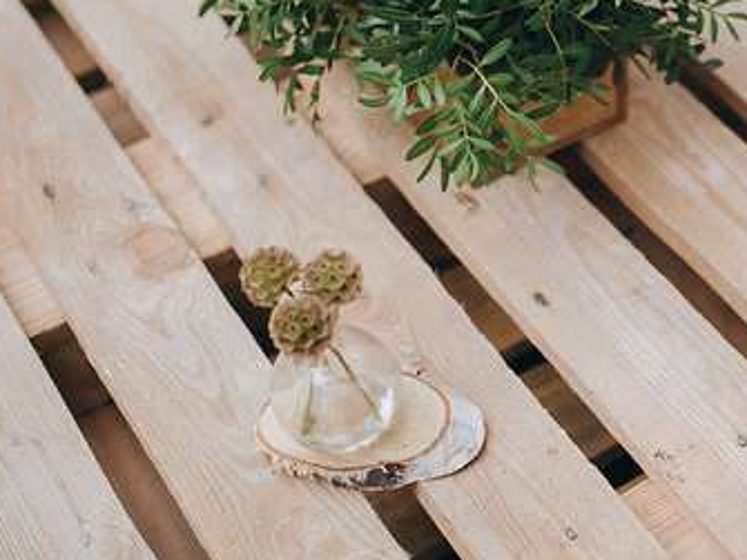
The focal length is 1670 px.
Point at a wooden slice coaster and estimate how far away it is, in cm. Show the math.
Location: (393, 454)
Edges: (270, 458), (482, 429)
Span in pixels = sqrt((482 - 270)^2 + (458 - 429)^2) = 214 px
Physical span ≈ 11.3 cm
Distance from the camera = focal length * physical span / span in pixels = 1670 * 11.3 / 214 = 88.2 cm
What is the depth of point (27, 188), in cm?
102.0
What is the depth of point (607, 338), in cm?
93.3
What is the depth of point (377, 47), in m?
0.91
